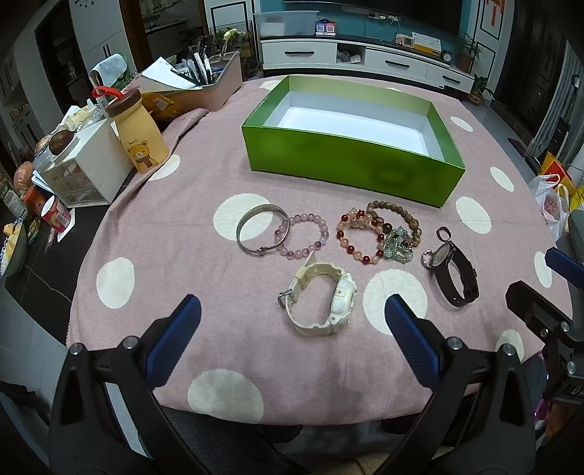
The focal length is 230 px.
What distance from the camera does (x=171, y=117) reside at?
0.390 m

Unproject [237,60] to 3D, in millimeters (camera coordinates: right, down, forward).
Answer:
(-137, -432, 435)

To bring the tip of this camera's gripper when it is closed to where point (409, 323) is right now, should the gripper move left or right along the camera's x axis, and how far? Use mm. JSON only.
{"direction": "right", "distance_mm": 51}

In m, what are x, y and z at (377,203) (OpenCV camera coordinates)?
(0.105, -0.034, 0.260)

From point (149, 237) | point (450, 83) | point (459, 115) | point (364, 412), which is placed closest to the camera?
point (364, 412)

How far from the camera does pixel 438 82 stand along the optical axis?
139.9 centimetres

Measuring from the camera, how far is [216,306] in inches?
8.03

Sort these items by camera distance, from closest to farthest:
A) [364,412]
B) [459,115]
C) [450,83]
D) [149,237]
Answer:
[364,412] → [149,237] → [459,115] → [450,83]

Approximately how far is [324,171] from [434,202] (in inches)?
6.11

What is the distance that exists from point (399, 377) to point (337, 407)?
6.4 centimetres

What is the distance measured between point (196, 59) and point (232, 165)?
1.034 ft

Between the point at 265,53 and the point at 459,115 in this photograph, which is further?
the point at 265,53

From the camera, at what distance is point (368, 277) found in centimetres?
21.6

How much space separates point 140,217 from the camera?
269mm

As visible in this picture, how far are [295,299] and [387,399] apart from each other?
13.4cm

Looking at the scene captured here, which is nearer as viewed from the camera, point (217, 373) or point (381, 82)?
point (217, 373)

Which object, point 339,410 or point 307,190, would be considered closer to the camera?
point 339,410

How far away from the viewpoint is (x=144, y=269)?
225mm

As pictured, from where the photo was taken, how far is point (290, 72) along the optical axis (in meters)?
1.560

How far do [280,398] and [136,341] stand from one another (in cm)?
14.8

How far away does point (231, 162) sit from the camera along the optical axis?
0.319 m

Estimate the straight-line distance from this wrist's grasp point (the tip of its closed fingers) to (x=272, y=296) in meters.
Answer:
0.086

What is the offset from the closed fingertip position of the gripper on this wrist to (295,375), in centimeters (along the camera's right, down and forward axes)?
(0.3, 9.1, 3.7)

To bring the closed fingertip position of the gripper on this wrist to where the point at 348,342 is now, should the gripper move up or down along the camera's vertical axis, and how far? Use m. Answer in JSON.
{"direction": "down", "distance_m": 0.066}

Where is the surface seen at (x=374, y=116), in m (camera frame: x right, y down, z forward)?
(0.159, -0.222, 0.371)

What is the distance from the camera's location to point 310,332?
0.179 meters

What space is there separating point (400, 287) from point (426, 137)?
293 mm
